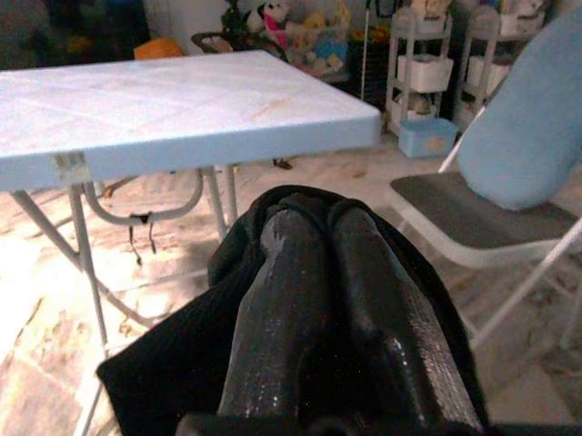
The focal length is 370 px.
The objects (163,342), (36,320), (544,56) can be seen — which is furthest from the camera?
(36,320)

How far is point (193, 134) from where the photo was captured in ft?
1.33

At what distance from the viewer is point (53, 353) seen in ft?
3.32

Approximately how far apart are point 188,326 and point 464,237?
2.599 feet

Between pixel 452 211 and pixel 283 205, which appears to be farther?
pixel 452 211

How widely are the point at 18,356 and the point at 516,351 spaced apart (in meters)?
1.36

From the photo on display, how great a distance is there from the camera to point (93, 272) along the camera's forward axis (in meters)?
0.84

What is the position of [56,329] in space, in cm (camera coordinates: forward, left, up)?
(108.0, 69.2, -35.8)

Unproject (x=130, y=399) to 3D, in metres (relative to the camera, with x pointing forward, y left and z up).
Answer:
(0.073, 0.032, -0.038)

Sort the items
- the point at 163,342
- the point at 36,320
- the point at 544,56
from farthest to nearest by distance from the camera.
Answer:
the point at 36,320, the point at 544,56, the point at 163,342

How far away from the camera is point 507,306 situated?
0.73 meters

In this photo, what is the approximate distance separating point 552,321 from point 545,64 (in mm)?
719

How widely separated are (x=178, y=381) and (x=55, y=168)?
384 millimetres

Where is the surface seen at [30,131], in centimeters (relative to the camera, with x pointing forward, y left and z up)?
(42.7, 30.3, 9.2)

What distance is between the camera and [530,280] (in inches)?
28.36

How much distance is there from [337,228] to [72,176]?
389 mm

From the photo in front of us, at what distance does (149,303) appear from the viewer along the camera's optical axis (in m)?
1.15

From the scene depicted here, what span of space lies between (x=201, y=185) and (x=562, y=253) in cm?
80.2

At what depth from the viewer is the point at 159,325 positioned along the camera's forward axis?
0.274 ft

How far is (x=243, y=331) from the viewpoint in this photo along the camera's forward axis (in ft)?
0.20

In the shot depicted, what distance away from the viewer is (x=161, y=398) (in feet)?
0.24

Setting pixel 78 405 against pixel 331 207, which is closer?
pixel 331 207
